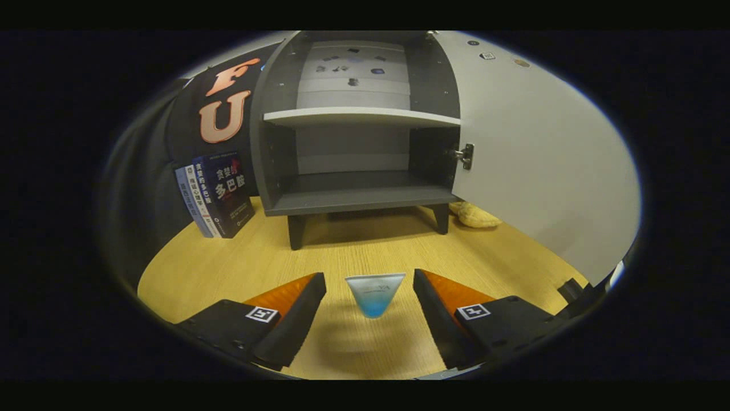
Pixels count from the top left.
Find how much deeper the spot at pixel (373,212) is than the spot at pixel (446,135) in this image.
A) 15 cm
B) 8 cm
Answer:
A)
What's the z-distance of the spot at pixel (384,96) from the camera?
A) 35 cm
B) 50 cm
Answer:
B)
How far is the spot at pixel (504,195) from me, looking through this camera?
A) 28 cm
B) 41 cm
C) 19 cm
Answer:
A)
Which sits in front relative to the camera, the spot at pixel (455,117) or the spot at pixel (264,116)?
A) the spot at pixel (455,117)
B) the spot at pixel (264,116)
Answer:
B)
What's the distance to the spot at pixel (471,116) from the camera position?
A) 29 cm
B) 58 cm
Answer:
A)
